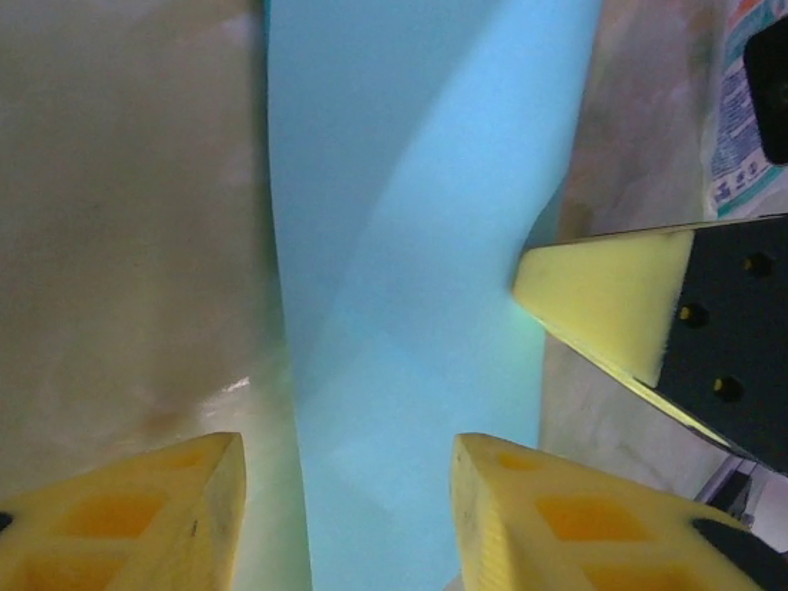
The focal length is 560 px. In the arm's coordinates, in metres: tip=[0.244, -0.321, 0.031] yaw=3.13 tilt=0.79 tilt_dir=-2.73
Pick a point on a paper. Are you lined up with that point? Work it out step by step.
Paper: at (431, 29)
Going straight down, the gripper lands at: (286, 391)
Gap right in the picture ≈ 0.034 m
Gap up in the picture ≈ 0.068 m
Picture right, in the arm's axes = (cos(yaw), sin(yaw)) = (cos(3.13), sin(3.13)) = (-1.000, 0.012)
Picture up, in the arm's axes = (-sin(yaw), cos(yaw)) = (-0.012, -1.000)
Move = gap right × picture right + gap up × picture up = 0.034 × (-1.000, 0.012) + 0.068 × (-0.012, -1.000) = (-0.035, -0.068) m
Goal = tip + move = (0.244, -0.321) + (-0.035, -0.068) = (0.209, -0.389) m
Length of the move = √((-0.035)² + (-0.068)²) = 0.076 m
Lined up (within 0.02 m)? 0.076 ≥ 0.02, so no
